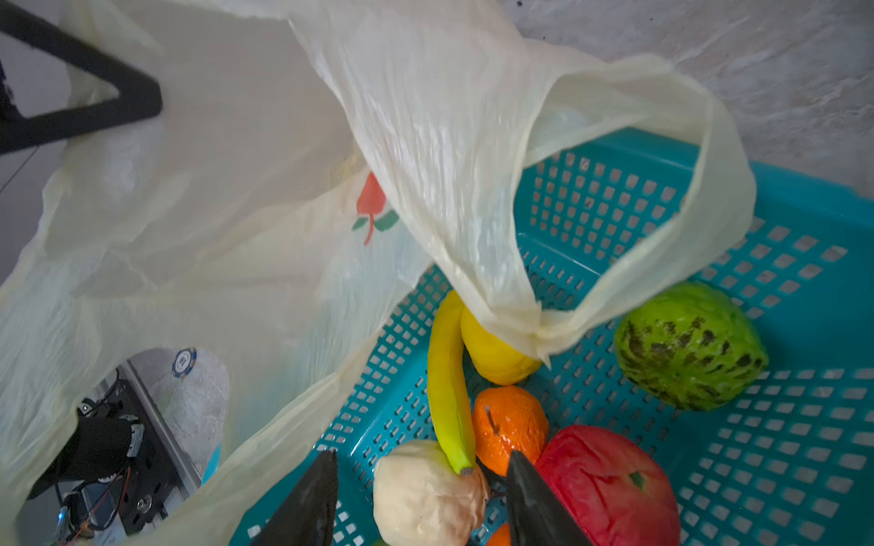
<question>distance left right from fingers to the banana, in m?</question>
<answer>0.021 metres right</answer>
<question>Check: the red fruit at (x=611, y=483) lies to the left of the end effector? (yes/no)</question>
<answer>no</answer>
<question>Determine the displacement, expressed in the gripper frame, that brings the fingertips to the cream fruit at (x=426, y=492). Answer in m.</question>
<answer>0.005 metres right, 0.105 metres down, 0.057 metres forward</answer>
<question>Lateral offset, tool tip to the bumpy green fruit at (x=690, y=344), in m?</question>
<answer>0.149 metres right</answer>
<question>How big is the gap between the gripper tips and the yellow fruit at (x=497, y=360), in m?</question>
<answer>0.135 metres</answer>
<question>How far into the scene is the banana, counting from the camera, in m?</question>
<answer>0.226 metres</answer>
<question>How far forward until the jaws are level with the bumpy green fruit at (x=690, y=344), in m?</question>
<answer>0.074 metres</answer>
<question>Find the distance between the red fruit at (x=611, y=483) and the camera. Answer in m.</question>
<answer>0.160 metres</answer>
